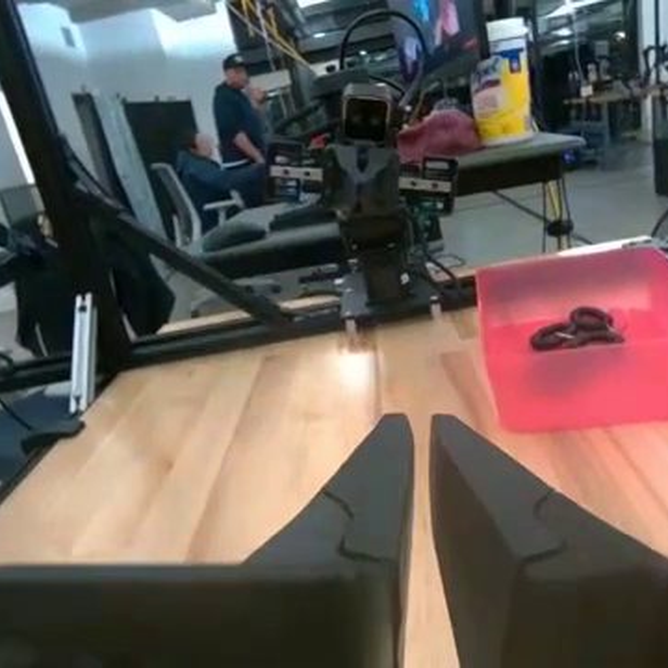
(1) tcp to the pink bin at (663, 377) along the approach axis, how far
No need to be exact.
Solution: 12in
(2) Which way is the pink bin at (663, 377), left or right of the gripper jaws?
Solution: Right
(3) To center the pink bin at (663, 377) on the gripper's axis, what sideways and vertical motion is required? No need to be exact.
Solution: 8in right, 5in down
